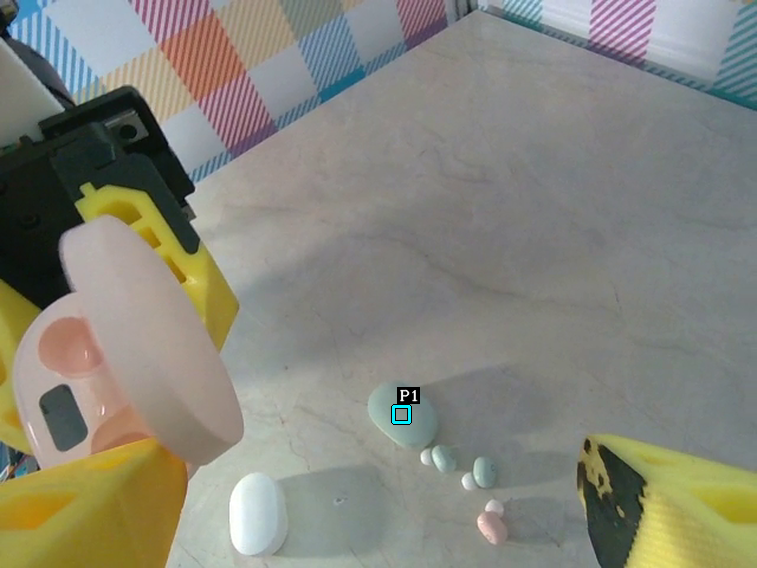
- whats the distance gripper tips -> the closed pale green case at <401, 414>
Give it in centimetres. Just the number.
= 27.6
